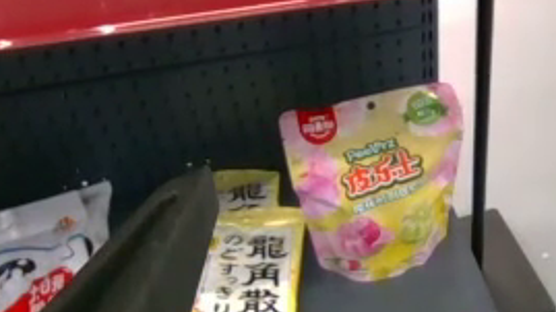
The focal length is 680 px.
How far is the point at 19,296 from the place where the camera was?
0.74 m

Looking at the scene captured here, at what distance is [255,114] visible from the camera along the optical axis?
32.77 inches

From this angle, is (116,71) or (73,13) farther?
(116,71)

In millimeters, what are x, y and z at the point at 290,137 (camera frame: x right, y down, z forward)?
(15, -16, 638)

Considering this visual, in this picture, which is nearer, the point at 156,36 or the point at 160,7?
the point at 160,7

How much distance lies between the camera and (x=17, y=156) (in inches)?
33.21

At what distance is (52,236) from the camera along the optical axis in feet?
2.56

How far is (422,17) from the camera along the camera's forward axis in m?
0.77

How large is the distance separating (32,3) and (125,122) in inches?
17.18

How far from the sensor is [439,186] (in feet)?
2.23

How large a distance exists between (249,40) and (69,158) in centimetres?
25.4

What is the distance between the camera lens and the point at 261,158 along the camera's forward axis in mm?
872

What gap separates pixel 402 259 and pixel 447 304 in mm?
70

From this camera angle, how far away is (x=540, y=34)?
75.72 inches

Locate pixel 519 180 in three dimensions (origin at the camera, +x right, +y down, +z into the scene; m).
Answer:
(0.569, 0.056, 1.534)

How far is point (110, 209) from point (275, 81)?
0.842ft

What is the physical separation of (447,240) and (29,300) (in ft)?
1.43

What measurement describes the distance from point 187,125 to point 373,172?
26.8 cm

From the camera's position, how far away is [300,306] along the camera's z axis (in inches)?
28.08

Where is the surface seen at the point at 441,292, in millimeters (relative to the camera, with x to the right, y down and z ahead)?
(173, 145, 700)

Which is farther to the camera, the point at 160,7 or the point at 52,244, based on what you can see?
the point at 52,244
